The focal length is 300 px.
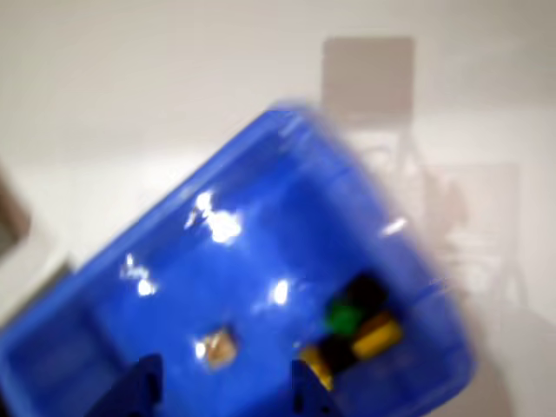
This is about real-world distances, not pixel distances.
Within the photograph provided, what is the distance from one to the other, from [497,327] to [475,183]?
9.8cm

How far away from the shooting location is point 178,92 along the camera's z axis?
0.22 metres

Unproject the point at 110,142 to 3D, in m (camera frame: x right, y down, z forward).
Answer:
(-0.125, -0.053, 0.228)

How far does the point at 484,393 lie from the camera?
0.21m

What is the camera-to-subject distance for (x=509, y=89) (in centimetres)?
18.5

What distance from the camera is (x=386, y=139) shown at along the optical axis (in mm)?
200

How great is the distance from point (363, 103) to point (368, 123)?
0.01 meters

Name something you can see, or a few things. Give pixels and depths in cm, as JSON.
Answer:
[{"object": "bin", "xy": [261, 251], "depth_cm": 21.0}]

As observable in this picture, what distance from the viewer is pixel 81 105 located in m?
0.23

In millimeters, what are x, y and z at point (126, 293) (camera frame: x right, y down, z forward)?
(-113, 61, 228)

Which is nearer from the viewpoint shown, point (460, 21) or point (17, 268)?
point (460, 21)

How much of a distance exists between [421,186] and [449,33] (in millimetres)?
96

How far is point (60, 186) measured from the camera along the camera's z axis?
0.781 feet

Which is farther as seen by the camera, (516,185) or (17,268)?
(17,268)

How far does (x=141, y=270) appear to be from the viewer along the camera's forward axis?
0.22 m

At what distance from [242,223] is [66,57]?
18.5cm

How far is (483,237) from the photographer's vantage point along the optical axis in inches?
7.76
